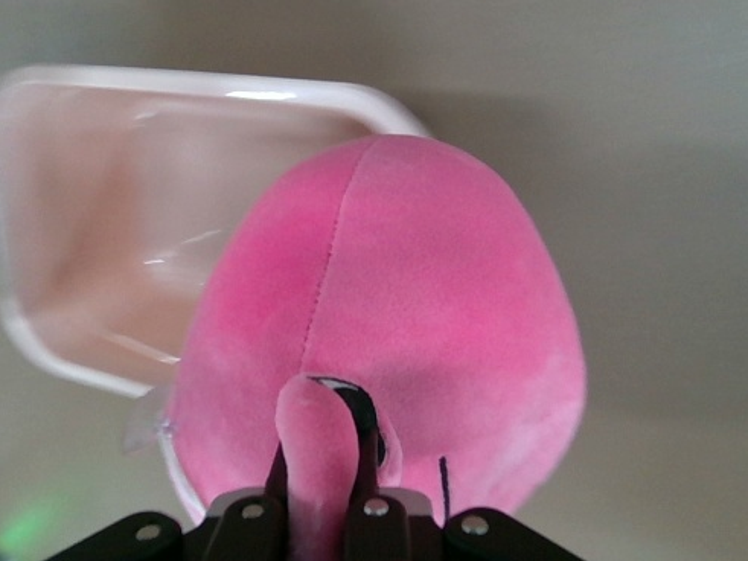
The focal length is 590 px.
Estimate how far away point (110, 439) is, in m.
0.672
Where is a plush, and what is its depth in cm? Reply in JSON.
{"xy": [392, 273], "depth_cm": 19.0}
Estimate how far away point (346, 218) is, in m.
0.198
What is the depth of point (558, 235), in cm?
45.4
